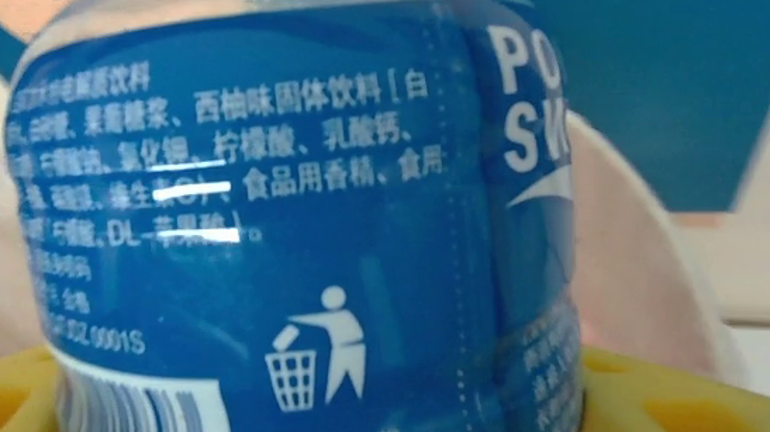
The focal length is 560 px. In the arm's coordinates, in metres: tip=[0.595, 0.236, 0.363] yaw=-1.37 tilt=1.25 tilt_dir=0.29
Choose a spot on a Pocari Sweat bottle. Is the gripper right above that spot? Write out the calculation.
Pocari Sweat bottle: pixel (286, 132)
Where the gripper would land: (337, 359)
Error right in the picture ≈ 0.009 m, ignoring height (the point only appears left of the landing spot because of the viewpoint)
Error up in the picture ≈ -0.001 m
Picture right, in the arm's axes = (cos(yaw), sin(yaw)) = (cos(-1.37), sin(-1.37)) = (0.199, -0.980)
Picture up, in the arm's axes = (-sin(yaw), cos(yaw)) = (0.980, 0.199)
Move = error right × picture right + error up × picture up = 0.009 × (0.199, -0.980) + (-0.001) × (0.980, 0.199) = (0.001, -0.009) m
New position = tip + move = (0.595, 0.236) + (0.001, -0.009) = (0.596, 0.227) m
Length of the move = √(0.001² + (-0.009)²) = 0.009 m
Lined up (within 0.02 m)? 0.009 < 0.02, so yes
